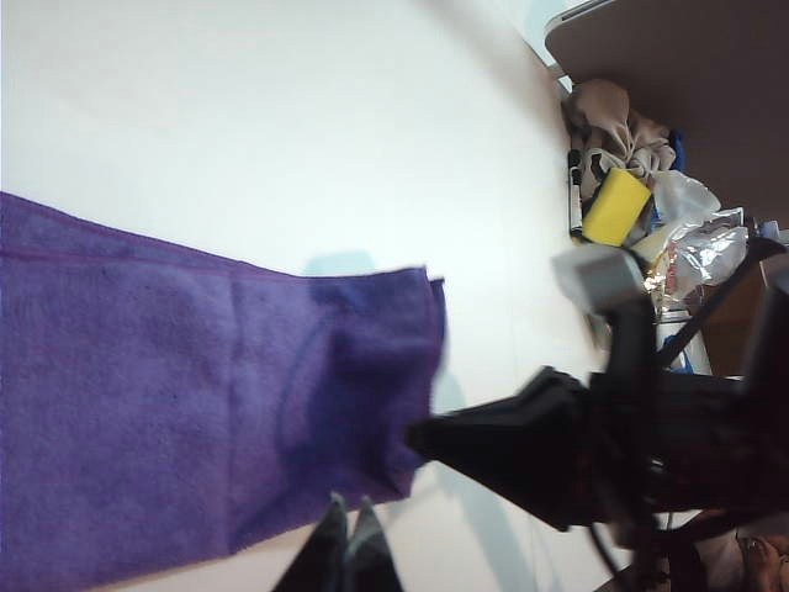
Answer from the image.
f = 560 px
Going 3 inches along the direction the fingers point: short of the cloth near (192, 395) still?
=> Yes
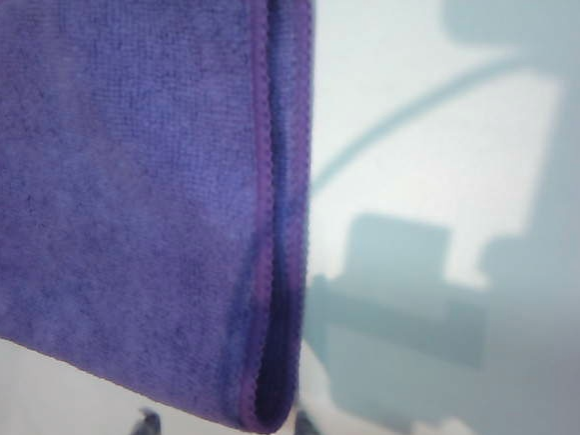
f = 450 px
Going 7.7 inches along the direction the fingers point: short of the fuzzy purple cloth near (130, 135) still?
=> No
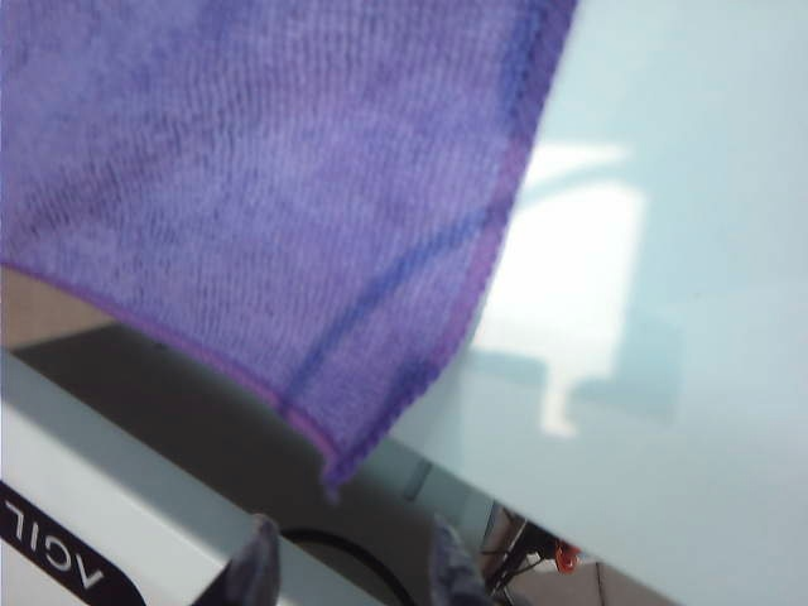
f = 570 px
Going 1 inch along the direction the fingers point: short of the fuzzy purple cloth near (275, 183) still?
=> Yes
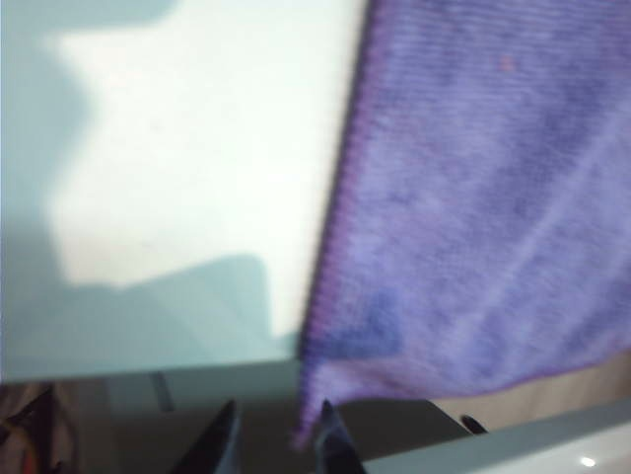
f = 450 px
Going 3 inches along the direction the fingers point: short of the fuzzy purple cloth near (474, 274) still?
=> No
